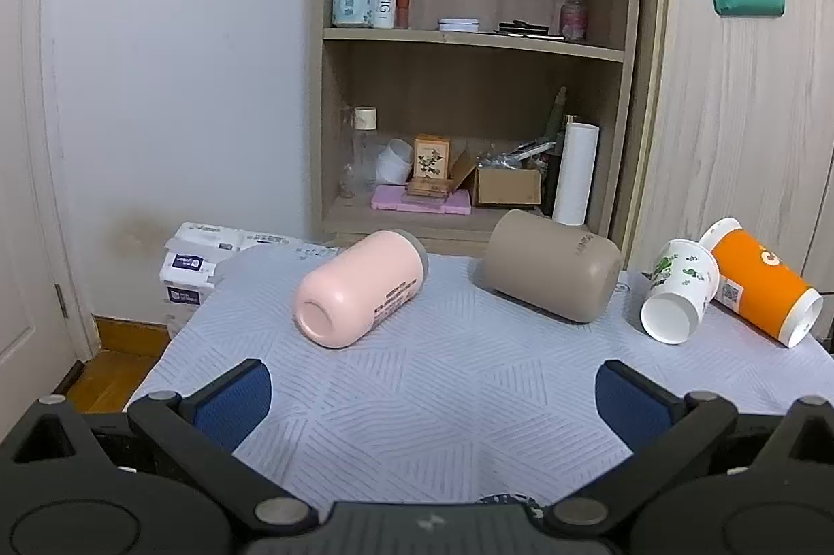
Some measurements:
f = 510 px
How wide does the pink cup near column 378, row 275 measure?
About 5.7 cm.
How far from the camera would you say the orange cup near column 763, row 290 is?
40.2 cm from the camera.
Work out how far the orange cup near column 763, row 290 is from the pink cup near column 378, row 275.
Roughly 35.4 cm.
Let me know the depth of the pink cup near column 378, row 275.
It's about 37.5 cm away.
